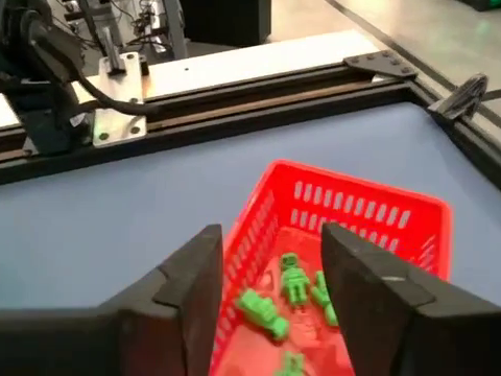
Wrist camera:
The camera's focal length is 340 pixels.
depth of the red basket at pixel column 380, row 213 The z-distance from the camera to the red basket at pixel column 380, row 213 is 22.2 centimeters.
How much left-right adjustment before the fingers are lined up with the red basket at pixel column 380, row 213? Centering the tool tip on the red basket at pixel column 380, row 213 calls for a sideways translation of 8.4 centimeters to the right.
